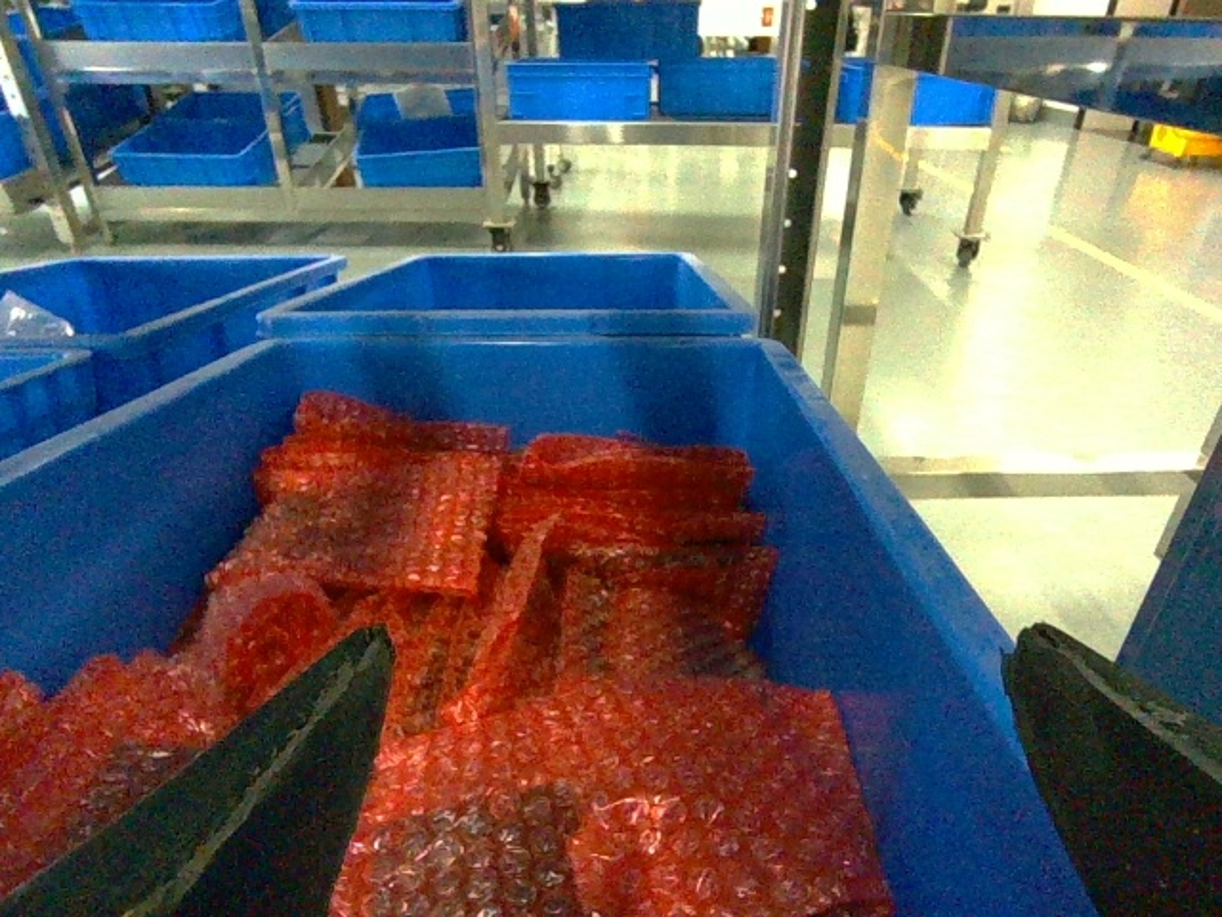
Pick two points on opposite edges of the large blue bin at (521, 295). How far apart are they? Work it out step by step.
Physical size ≈ 34.8 cm
Endpoints: (308, 295), (737, 295)
Size in the image = 737 - 308 = 429 px
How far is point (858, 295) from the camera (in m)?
0.762
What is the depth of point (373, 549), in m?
0.385
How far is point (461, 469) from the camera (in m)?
0.448
